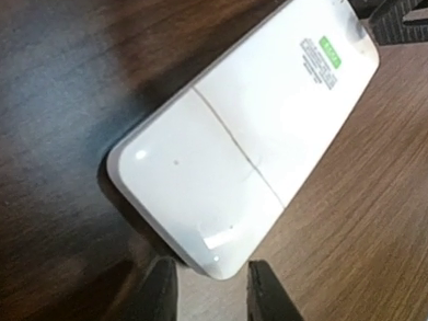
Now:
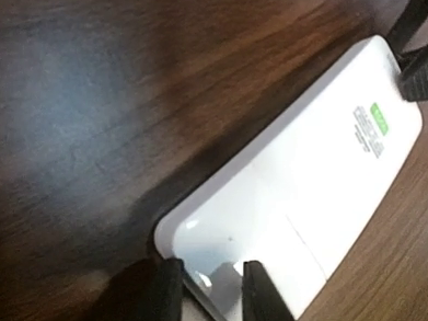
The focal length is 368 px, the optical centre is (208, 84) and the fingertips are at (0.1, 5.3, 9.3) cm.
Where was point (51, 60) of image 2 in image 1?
out of view
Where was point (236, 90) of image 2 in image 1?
[190, 23]
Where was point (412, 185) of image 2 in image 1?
[379, 133]
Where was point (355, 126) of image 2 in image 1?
[303, 57]
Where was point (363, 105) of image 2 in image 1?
[312, 38]
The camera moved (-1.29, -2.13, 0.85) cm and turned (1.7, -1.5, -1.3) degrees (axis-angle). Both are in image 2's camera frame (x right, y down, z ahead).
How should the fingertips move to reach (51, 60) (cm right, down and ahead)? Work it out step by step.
Same point in image 1: out of view, so can't triangulate
Estimated depth: about 10.0 cm
Right of the camera: about -4.5 cm
Down from the camera: about -0.7 cm
From the fingertips = (right, down, depth) - fingertips = (-4.5, -0.7, 10.0) - (0.1, 5.3, 9.3) = (-4.6, -6.0, 0.7) cm
Would closing now pinch that exact spot? no
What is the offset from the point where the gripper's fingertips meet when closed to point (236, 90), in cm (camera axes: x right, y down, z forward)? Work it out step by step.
Same point in image 1: (190, 23)
Lens distortion: small
Without the rotation = (190, 23) rotated by (-1.7, 1.5, 1.3) degrees = (201, 34)
Parallax in y = 34 - 90 = -56 px
Pixels from centre = 34 - 84 = -50 px
Depth = (focal length * move down - pixels from centre * move ahead) / parallax = (368 * (-2.13) - (-50) * 0.85) / (-56) = (-783.84 - (-42.5)) / (-56) = -741.34 / (-56) = 13.2 cm
Right of the camera = (x - centre x) * depth / focal length = (236 - 208) * 13.2 / 368 = 1.0 cm
Down from the camera = (y - centre y) * depth / focal length = (90 - 84) * 13.2 / 368 = 0.2 cm
From the fingertips = (right, down, depth) - fingertips = (1.0, 0.2, 13.2) - (0.1, 5.3, 9.3) = (0.9, -5.1, 3.9) cm
Would closing now pinch that exact spot? no
